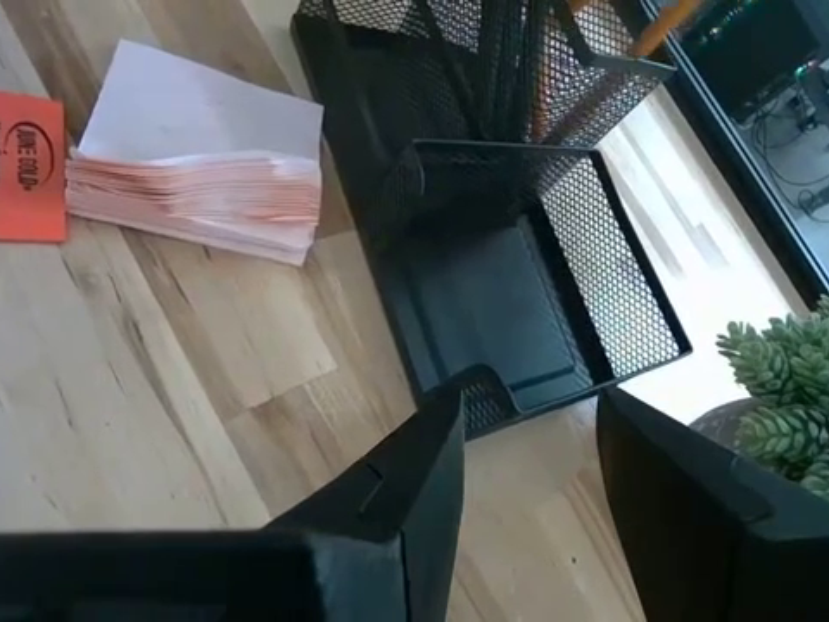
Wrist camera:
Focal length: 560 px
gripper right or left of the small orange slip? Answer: Right.
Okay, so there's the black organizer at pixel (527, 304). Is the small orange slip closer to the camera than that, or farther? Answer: Closer.
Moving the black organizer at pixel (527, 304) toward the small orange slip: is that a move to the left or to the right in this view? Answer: Left.
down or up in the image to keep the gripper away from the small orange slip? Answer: Down.
